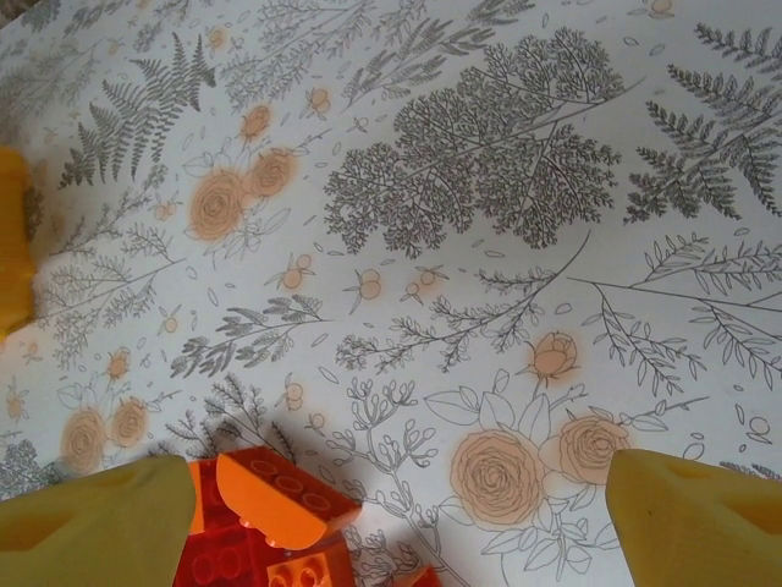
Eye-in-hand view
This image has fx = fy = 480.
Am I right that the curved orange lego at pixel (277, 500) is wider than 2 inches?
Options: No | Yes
No
